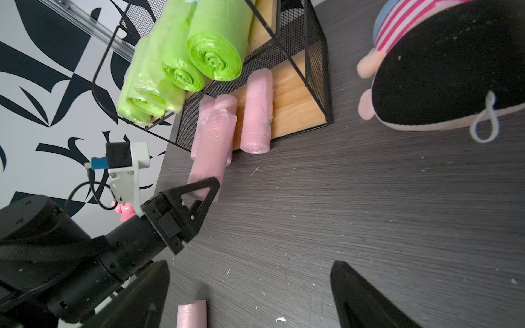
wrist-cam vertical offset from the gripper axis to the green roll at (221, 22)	4.7 inches up.
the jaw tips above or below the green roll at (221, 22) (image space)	Below.
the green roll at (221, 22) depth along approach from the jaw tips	4.7 inches.
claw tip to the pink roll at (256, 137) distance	8.8 inches.
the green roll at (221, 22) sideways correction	1.0 inches left.
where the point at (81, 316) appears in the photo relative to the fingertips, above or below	Below.
